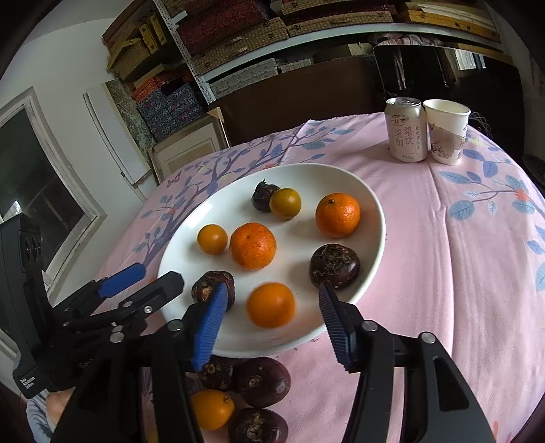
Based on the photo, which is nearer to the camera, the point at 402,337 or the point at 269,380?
the point at 402,337

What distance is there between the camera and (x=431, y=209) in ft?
0.60

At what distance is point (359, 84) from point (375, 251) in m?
0.98

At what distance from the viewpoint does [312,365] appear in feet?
0.44

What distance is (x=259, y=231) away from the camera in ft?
0.64

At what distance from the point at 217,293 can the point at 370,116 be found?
0.49 m

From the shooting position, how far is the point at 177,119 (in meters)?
1.17

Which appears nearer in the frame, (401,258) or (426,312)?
(426,312)

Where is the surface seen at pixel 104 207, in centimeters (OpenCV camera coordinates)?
(-107.2, -16.1, 100.4)

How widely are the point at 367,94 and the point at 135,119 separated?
152.1 centimetres

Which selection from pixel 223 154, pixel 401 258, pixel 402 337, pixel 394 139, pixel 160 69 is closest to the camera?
pixel 402 337

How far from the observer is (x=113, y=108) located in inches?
36.74

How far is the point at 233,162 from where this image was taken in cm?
46.3

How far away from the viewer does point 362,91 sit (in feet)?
2.51

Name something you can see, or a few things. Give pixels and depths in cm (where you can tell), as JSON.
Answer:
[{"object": "drink can", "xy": [405, 130], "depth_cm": 21.8}, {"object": "small orange", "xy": [271, 305], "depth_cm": 14.7}, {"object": "paper cup", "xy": [446, 133]}]

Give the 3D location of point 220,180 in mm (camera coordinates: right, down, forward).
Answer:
(-112, -110, 426)

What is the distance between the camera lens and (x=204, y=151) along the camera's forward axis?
1135mm
